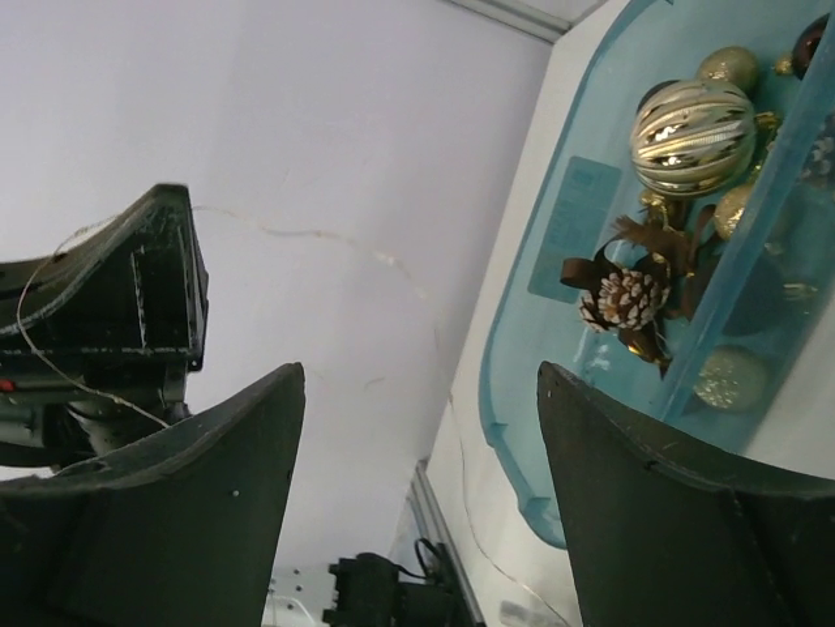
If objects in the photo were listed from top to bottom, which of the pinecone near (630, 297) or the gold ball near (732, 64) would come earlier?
the gold ball
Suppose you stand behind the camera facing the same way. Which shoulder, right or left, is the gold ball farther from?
left
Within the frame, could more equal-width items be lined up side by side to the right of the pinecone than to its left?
no
